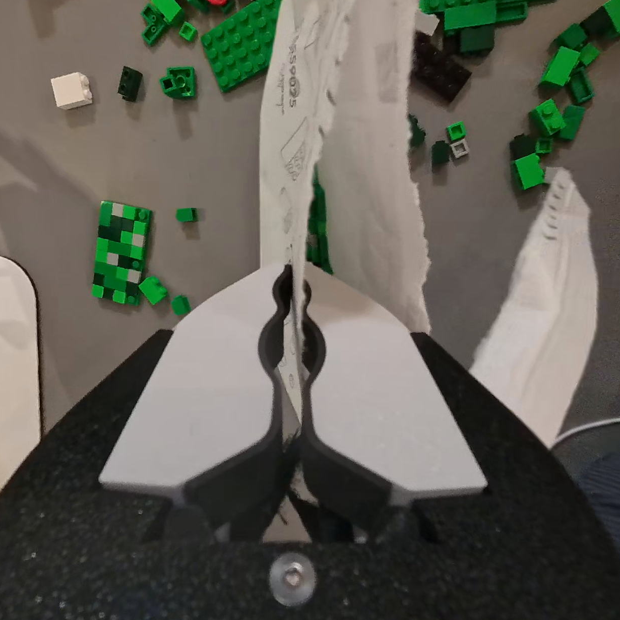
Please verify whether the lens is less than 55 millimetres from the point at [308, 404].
No.
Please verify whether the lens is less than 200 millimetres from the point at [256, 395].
Yes.
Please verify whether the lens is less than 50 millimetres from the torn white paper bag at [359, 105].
No.
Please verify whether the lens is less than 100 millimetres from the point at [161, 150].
No.
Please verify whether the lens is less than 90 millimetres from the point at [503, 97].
No.
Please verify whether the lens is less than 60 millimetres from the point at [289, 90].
No.
